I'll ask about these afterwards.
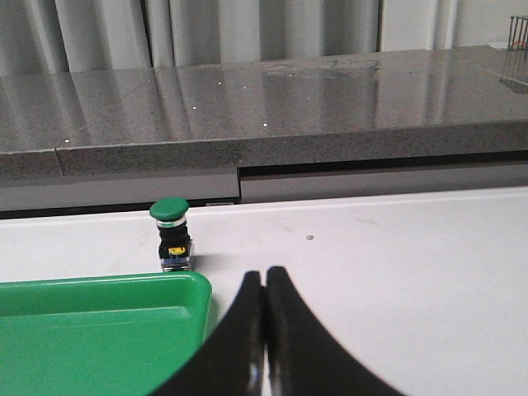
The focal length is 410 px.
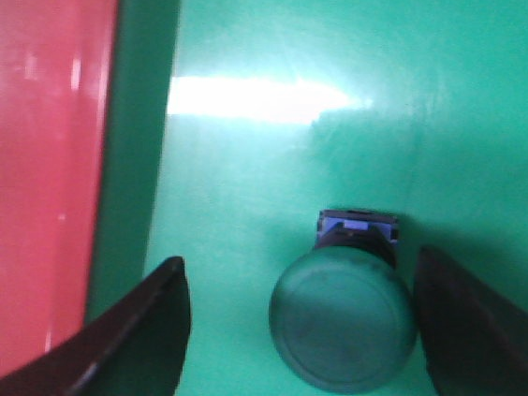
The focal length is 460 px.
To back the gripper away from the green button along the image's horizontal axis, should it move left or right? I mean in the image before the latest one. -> Right
